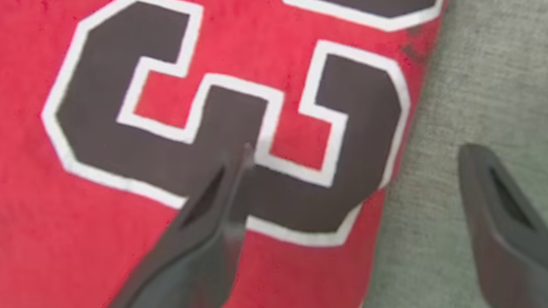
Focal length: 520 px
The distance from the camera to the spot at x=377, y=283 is one hundred thirty-seven millimetres.
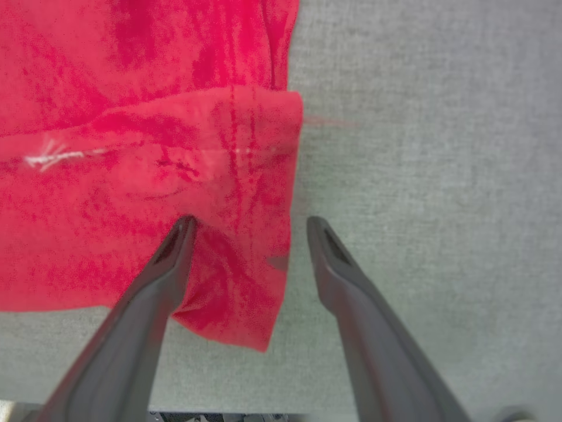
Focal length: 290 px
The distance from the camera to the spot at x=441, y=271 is one hundred twenty-two millimetres.
